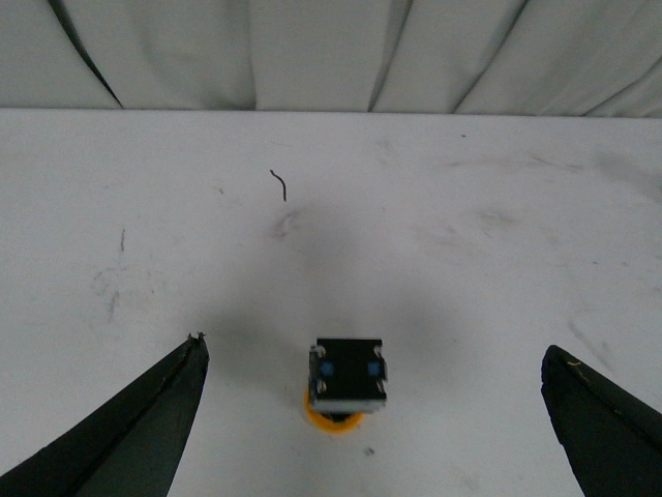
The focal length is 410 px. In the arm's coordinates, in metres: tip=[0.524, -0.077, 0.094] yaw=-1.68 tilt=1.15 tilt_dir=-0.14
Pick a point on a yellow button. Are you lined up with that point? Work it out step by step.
Yellow button: at (349, 381)
Going straight down, the gripper lands at: (317, 461)
Offset right in the image ≈ 0.008 m
Offset up in the image ≈ 0.021 m
Image right, in the arm's axes = (cos(yaw), sin(yaw)) = (cos(-1.68), sin(-1.68)) = (-0.109, -0.994)
Image up, in the arm's axes = (-sin(yaw), cos(yaw)) = (0.994, -0.109)
Move = offset right * image right + offset up * image up = 0.008 * (-0.109, -0.994) + 0.021 * (0.994, -0.109) = (0.020, -0.010) m
Goal = tip + move = (0.524, -0.077) + (0.020, -0.010) = (0.544, -0.087) m
Distance to move = sqrt(0.020^2 + (-0.010)^2) = 0.022 m
Lined up (within 0.02 m)? 0.022 >= 0.02, so no
